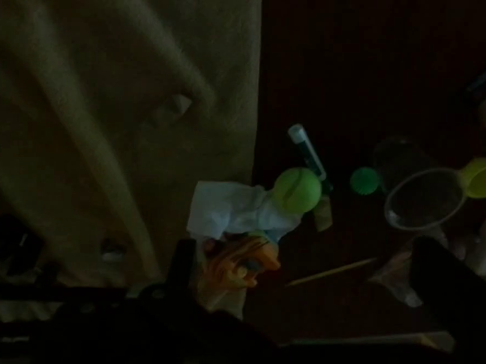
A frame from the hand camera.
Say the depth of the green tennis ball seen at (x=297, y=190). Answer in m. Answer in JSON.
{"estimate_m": 0.514}
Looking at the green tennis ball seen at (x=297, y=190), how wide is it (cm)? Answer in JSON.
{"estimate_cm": 6.7}
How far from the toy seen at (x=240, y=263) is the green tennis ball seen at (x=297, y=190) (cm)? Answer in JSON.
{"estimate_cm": 15.1}
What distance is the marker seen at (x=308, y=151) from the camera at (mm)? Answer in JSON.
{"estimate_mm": 516}
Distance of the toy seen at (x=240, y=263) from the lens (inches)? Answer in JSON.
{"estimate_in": 23.3}
